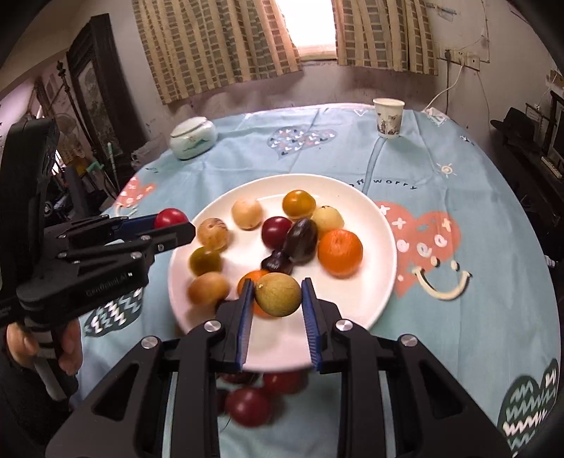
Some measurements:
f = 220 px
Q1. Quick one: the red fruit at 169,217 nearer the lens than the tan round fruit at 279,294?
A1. No.

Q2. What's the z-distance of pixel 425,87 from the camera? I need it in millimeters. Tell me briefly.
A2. Looks like 710 millimetres.

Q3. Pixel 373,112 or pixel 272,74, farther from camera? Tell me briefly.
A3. That would be pixel 272,74.

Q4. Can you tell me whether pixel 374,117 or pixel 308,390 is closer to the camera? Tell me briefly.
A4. Pixel 308,390, by the look of it.

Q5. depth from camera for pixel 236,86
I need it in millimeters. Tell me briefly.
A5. It's roughly 1006 millimetres from the lens.

